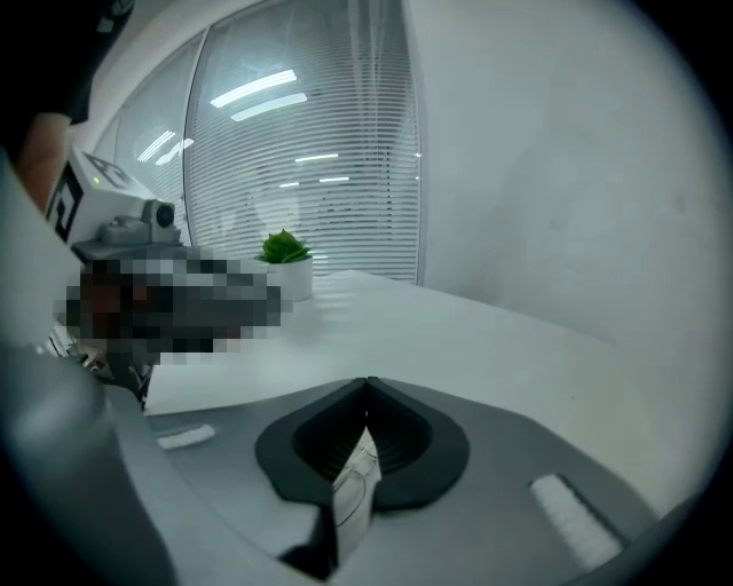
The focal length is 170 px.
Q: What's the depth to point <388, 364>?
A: 23.5 cm
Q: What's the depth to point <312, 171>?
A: 58.4 cm
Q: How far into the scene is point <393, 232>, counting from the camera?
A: 69.2 cm
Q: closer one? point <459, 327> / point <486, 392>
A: point <486, 392>
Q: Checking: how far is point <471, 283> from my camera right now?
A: 62.9 cm
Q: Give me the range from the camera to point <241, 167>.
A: 55.1 cm
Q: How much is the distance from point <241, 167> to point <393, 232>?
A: 72.5 cm
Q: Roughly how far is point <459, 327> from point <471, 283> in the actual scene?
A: 40.9 cm
